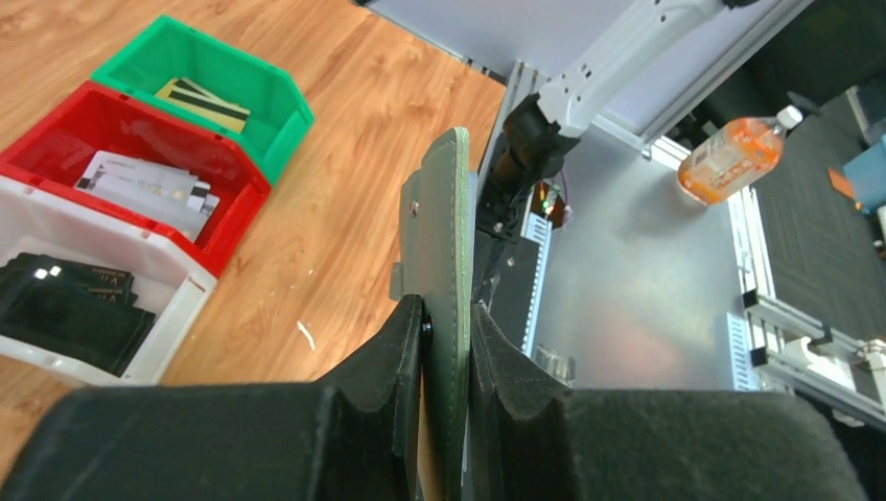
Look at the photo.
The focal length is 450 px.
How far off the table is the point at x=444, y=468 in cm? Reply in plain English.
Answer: Relative to the table, the height of the point at x=444, y=468 is 34.7 cm.
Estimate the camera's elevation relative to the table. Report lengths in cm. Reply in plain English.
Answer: The camera is 45.9 cm above the table.
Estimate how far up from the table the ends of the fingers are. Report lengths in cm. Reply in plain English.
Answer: The tool tip's height over the table is 33.1 cm.
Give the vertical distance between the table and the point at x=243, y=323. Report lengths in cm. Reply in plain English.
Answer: Measured up from the table, the point at x=243, y=323 is at 0.0 cm.
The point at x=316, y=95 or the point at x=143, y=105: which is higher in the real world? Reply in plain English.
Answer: Of the point at x=316, y=95 and the point at x=143, y=105, the point at x=143, y=105 is higher.
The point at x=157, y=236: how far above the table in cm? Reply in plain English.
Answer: Measured up from the table, the point at x=157, y=236 is at 7.8 cm.
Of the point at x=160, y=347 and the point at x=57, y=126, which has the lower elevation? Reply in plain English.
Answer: Of the point at x=160, y=347 and the point at x=57, y=126, the point at x=160, y=347 is lower.
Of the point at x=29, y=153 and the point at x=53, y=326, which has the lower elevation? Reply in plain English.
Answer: The one that's lower is the point at x=53, y=326.
